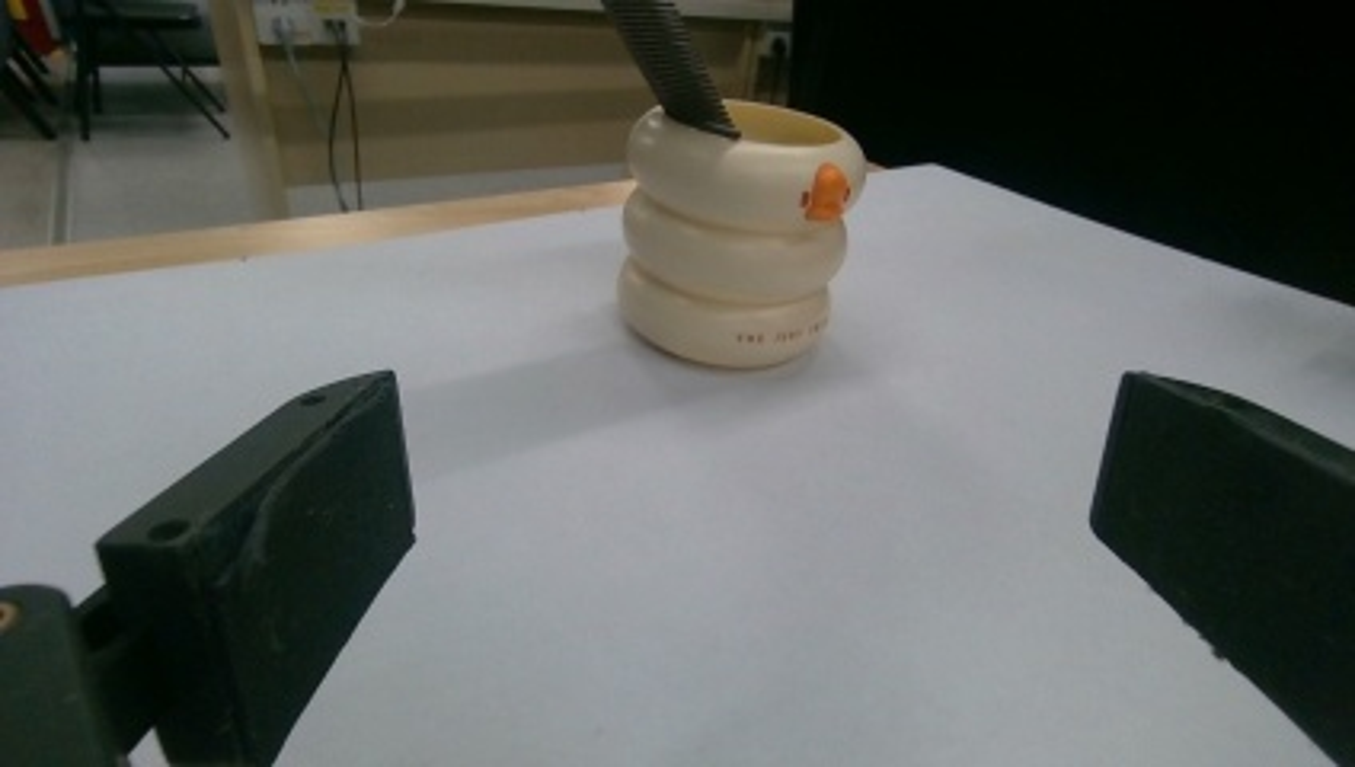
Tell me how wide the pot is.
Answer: 95 mm
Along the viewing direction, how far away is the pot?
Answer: 281 mm
